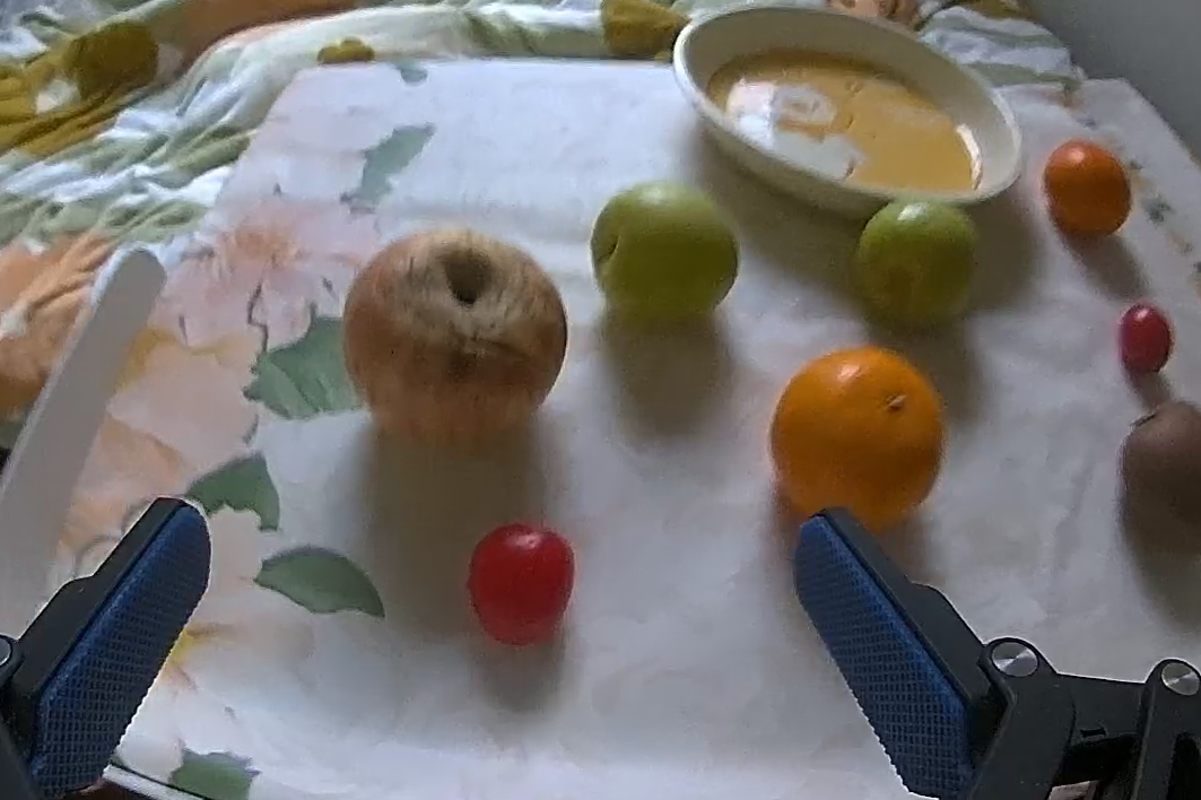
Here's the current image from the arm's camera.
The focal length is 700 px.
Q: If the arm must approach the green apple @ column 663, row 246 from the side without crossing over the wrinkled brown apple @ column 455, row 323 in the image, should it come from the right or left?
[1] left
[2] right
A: [2]
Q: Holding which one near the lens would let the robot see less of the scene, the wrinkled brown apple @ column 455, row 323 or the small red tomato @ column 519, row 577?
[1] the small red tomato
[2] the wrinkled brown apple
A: [2]
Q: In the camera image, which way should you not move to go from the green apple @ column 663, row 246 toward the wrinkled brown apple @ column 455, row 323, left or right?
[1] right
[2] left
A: [1]
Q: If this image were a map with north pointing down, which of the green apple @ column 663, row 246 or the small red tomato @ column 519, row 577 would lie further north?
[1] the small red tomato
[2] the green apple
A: [1]
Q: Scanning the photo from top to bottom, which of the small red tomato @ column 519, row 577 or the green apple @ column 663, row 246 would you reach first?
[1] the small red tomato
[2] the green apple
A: [2]
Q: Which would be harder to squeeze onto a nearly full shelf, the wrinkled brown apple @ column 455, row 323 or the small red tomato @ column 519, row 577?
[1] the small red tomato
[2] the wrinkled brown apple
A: [2]
